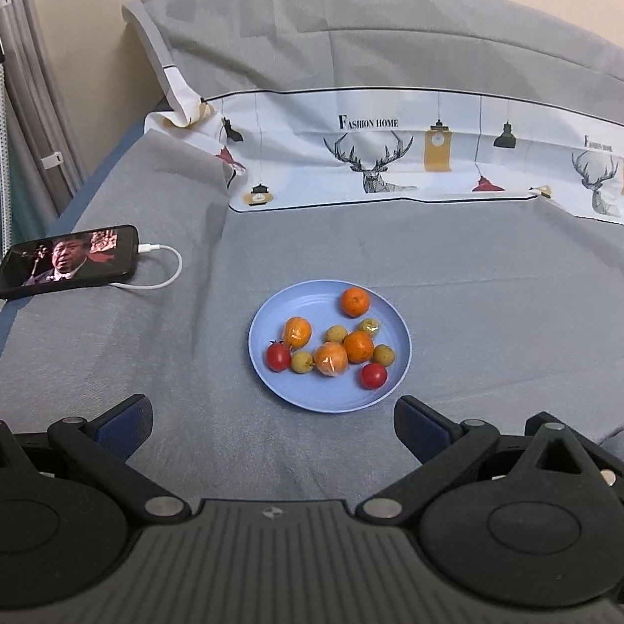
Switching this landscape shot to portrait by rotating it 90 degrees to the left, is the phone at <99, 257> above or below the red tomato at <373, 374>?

Below.

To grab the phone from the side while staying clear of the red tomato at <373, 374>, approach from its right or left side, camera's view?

Left.

